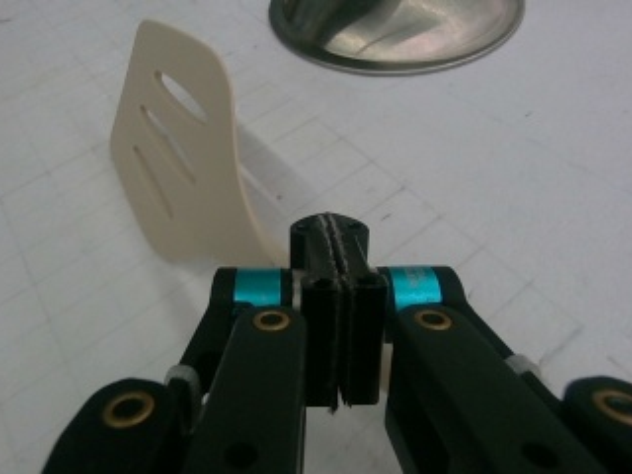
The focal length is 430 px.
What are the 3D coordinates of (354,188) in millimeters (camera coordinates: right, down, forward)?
(16, -20, 179)

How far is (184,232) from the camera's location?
0.516ft

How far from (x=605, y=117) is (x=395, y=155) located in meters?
0.092

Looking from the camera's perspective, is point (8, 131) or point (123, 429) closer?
point (123, 429)

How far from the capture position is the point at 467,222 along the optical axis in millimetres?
167

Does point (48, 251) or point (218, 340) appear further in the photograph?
point (48, 251)

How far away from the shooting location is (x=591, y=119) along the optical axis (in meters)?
0.196

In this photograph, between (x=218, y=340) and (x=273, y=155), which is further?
(x=273, y=155)

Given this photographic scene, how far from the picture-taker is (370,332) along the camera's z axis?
76 mm

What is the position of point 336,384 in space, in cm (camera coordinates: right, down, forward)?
(0.4, 2.7, 8.0)

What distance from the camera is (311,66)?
0.230 m

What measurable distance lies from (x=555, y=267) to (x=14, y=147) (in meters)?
0.248

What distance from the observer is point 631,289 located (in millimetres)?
149

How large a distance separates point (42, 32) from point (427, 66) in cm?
25.0

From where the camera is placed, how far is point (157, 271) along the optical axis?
16.0 centimetres

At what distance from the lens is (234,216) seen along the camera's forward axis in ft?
0.432

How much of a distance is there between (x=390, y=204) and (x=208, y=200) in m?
0.072
